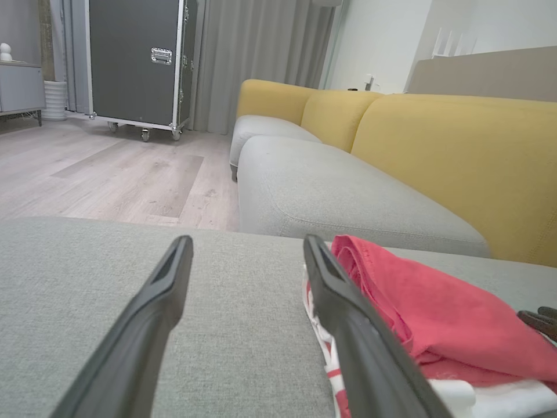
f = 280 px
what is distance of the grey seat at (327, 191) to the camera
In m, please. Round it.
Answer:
about 0.73 m
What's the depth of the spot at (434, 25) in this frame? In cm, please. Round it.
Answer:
about 168 cm
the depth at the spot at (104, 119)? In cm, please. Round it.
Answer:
about 221 cm
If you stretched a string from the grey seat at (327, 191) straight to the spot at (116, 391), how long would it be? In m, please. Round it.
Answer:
about 0.70 m
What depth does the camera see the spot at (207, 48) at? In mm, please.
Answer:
about 3097 mm
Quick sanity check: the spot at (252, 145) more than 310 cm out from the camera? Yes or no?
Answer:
no
